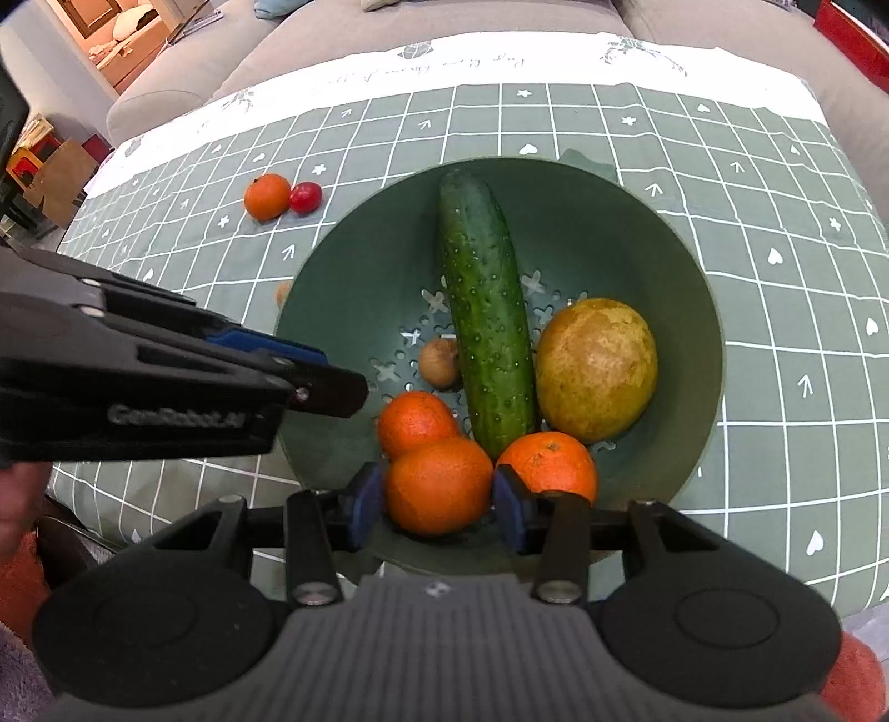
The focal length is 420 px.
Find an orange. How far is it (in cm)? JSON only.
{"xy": [439, 485], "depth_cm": 14.0}
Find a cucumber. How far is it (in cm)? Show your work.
Pixel: (477, 254)
Edge pixels: (453, 318), (524, 305)
Span in the image = sqrt((524 - 453)^2 + (318 - 305)^2) = 72 px
Physical span: about 3.5 cm
Depth = focal length * physical span / span in the image = 420 * 3.5 / 72 = 20.4 cm
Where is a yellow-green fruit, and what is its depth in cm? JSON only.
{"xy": [597, 354], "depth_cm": 16.9}
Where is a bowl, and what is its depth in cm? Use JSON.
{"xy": [365, 299], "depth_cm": 22.9}
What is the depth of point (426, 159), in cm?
31.9
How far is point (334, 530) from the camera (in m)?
0.092
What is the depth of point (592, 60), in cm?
34.7
